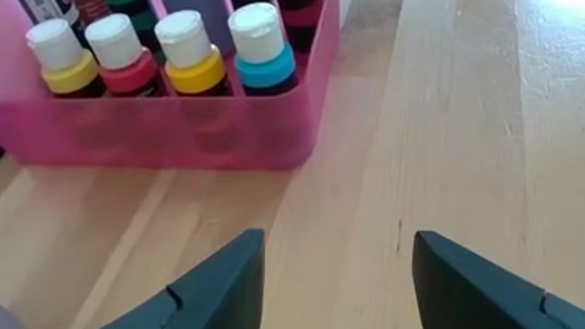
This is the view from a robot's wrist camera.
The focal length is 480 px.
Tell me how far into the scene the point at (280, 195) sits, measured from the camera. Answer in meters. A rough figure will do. 0.30 meters
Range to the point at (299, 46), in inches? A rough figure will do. 14 inches
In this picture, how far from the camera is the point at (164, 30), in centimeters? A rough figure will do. 26 centimeters
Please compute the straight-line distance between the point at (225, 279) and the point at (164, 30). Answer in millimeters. 216 millimeters
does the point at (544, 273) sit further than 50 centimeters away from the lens nope
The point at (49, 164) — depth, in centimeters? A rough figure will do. 36 centimeters
